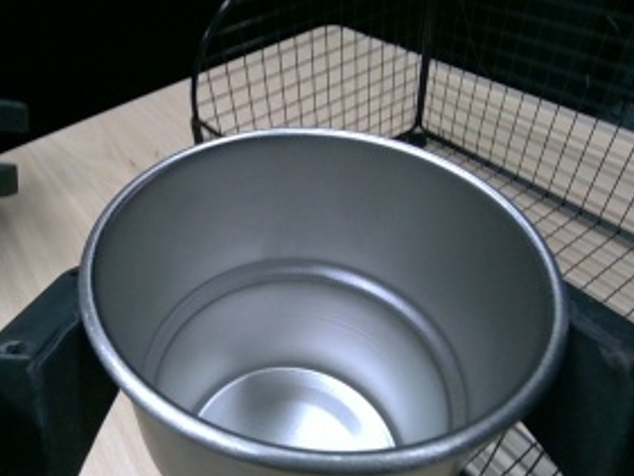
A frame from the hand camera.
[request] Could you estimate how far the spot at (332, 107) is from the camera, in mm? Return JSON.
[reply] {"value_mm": 500}
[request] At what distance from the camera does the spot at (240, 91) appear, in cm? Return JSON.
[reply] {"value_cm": 53.9}
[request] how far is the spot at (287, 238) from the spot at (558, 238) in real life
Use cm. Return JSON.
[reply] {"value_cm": 28.8}
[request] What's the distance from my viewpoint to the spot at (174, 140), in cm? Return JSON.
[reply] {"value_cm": 46.8}
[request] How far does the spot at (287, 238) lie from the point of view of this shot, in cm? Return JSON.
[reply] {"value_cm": 11.6}
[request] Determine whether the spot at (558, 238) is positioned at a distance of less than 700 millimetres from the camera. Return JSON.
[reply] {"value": true}
